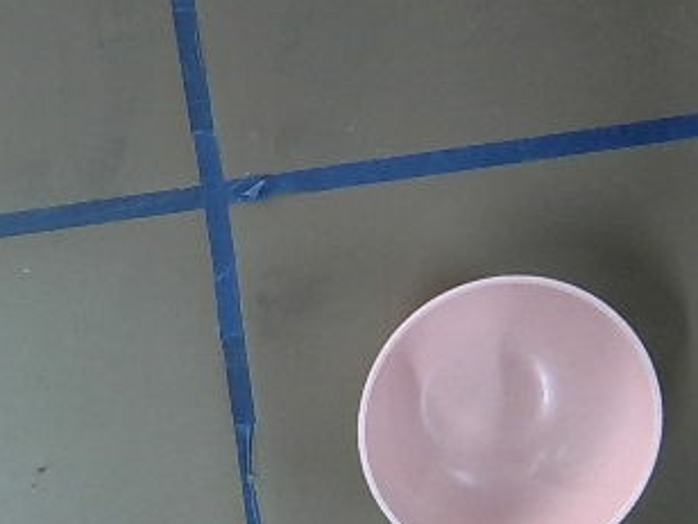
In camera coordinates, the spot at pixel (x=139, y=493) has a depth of 18 in.
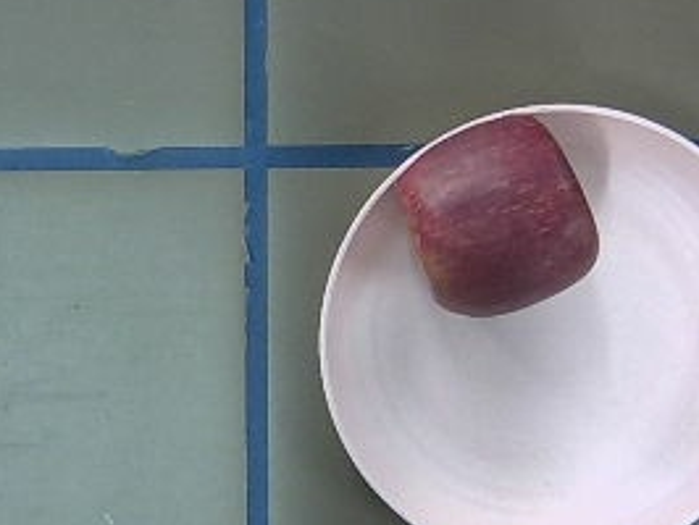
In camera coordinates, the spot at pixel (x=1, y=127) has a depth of 20 in.
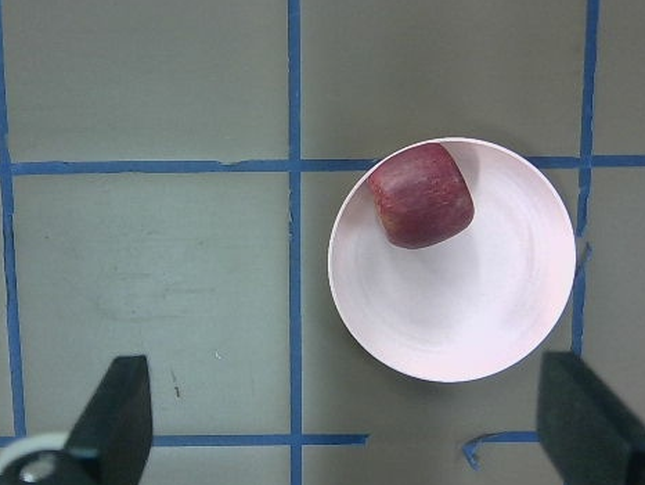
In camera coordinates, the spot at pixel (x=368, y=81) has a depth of 20 in.
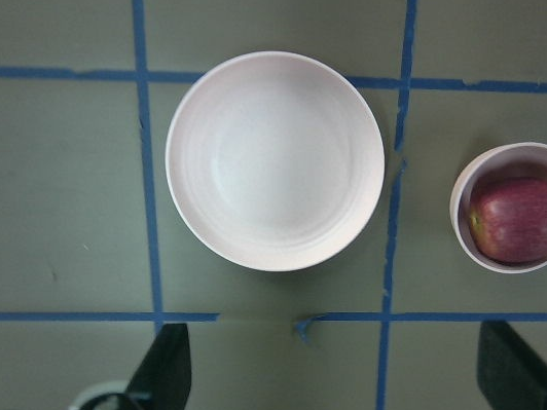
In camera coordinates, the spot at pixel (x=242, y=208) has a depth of 18 in.
